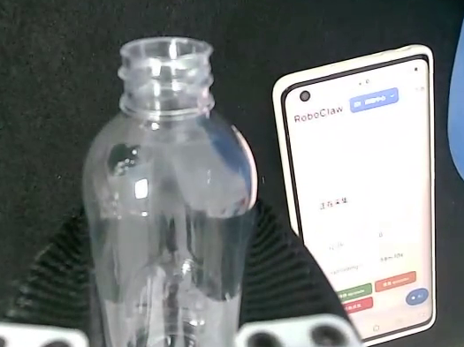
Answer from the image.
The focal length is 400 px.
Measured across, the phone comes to 3 in.
